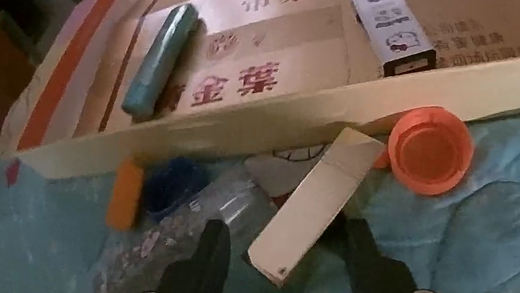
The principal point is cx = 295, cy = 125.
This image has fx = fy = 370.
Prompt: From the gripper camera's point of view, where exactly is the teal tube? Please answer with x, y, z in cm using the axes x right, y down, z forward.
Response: (-7.3, -4.3, 20.2)

